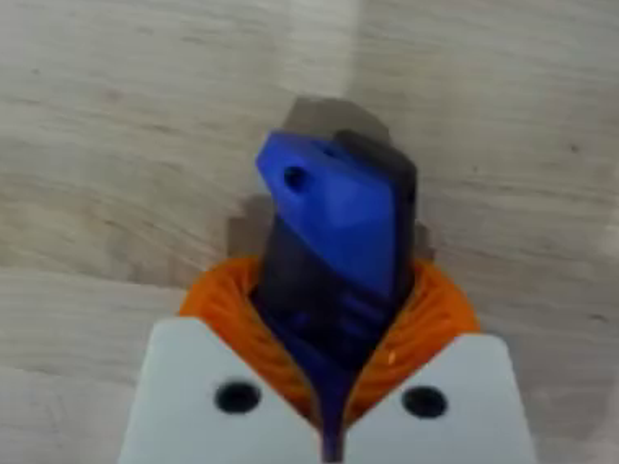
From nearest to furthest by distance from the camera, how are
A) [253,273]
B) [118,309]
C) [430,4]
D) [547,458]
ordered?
[430,4] → [253,273] → [118,309] → [547,458]

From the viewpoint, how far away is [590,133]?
0.574 feet

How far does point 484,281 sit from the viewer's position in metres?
0.20

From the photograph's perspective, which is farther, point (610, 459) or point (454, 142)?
point (610, 459)

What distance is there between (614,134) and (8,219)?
0.19 meters

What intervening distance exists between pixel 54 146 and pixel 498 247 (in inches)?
5.66

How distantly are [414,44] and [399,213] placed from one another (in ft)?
0.15

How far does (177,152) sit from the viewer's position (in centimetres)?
18.5

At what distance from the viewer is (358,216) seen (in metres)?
0.17

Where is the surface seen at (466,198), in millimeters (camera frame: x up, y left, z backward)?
(10, -49, -186)

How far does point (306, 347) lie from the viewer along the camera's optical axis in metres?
0.18

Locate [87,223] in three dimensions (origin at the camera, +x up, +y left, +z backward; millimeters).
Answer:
(3, 73, -197)

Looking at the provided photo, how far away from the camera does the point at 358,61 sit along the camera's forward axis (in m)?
0.17

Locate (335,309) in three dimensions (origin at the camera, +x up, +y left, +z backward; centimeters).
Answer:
(-2.3, -0.8, -17.4)

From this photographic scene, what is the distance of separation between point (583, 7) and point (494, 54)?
0.03m

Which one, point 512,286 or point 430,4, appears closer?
point 430,4

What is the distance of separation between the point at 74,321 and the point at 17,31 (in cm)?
9.9

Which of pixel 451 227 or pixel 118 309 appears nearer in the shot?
pixel 451 227

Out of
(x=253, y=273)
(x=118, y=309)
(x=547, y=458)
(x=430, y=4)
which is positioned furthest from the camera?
(x=547, y=458)

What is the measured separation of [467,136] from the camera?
0.18 meters

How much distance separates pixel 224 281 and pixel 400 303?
0.05 meters

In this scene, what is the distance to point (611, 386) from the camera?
21.5 cm

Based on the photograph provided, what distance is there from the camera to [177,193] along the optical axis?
191 mm
